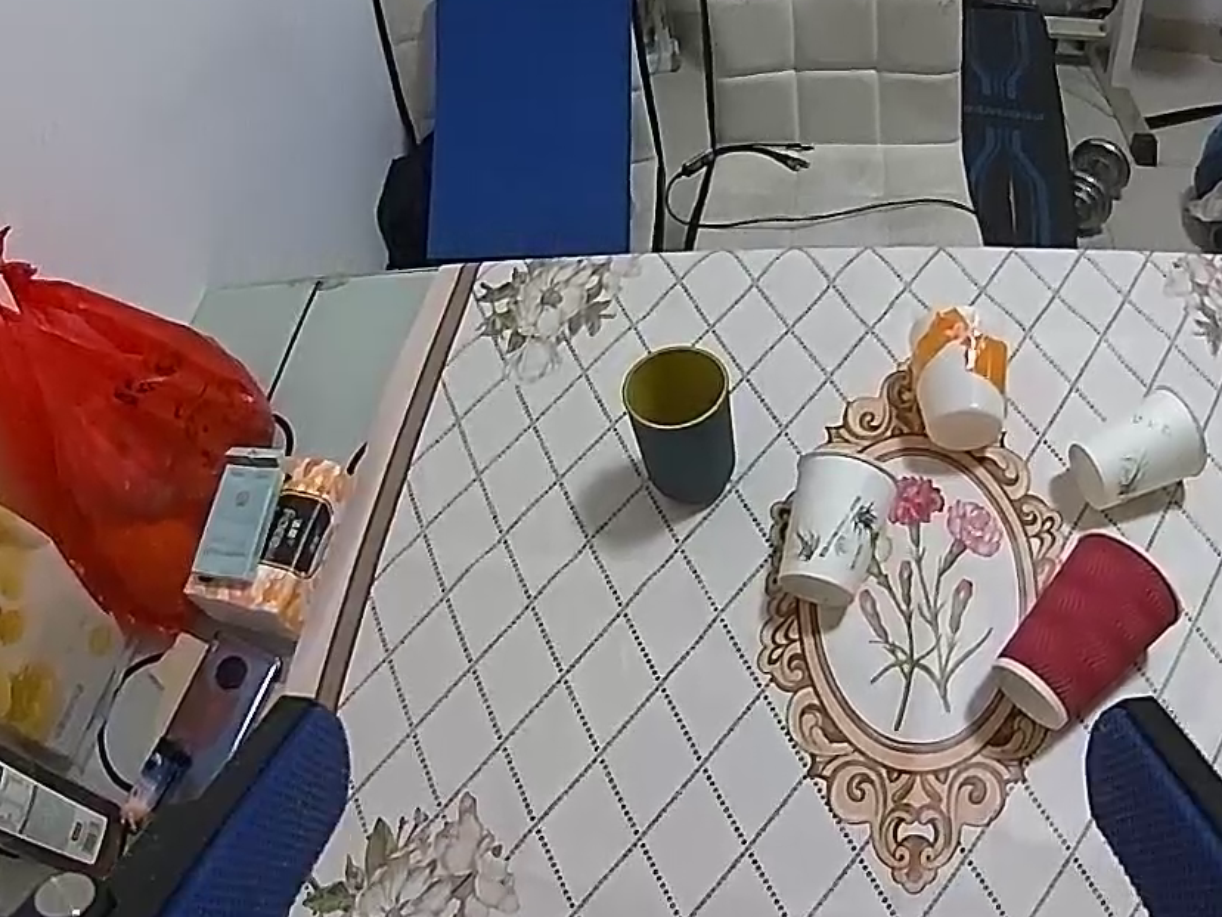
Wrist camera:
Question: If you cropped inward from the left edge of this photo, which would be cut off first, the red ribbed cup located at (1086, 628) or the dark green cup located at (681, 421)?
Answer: the dark green cup

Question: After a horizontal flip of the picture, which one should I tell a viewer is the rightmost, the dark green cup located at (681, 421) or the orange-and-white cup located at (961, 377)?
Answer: the dark green cup

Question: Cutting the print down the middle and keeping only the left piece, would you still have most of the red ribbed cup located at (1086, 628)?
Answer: no

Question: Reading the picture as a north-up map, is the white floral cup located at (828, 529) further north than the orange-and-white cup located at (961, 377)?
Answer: no

